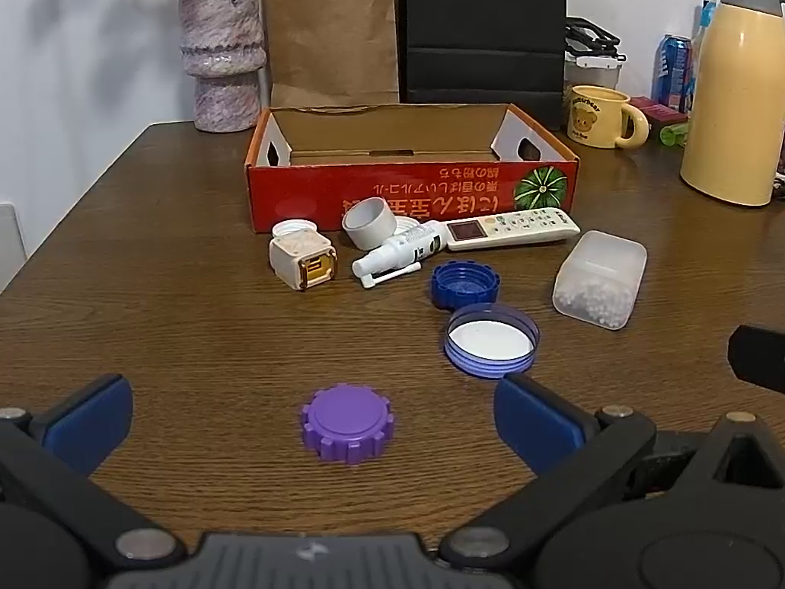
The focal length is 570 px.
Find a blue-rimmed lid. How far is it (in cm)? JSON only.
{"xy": [491, 340], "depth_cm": 38.3}
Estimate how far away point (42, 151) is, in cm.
100.8
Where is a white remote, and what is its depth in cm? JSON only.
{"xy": [512, 229], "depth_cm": 50.1}
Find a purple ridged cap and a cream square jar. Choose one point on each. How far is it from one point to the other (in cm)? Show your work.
Purple ridged cap: pixel (346, 424), depth ≈ 30.5 cm
Cream square jar: pixel (303, 260), depth ≈ 44.6 cm
Difference across the image ≈ 9.0 cm
Depth difference = 44.6 - 30.5 = 14.1 cm
Total distance = sqrt(difference across the image^2 + depth difference^2) = sqrt(9.0^2 + 14.1^2) = 16.7 cm
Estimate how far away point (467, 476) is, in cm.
28.4
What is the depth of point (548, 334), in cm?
39.1
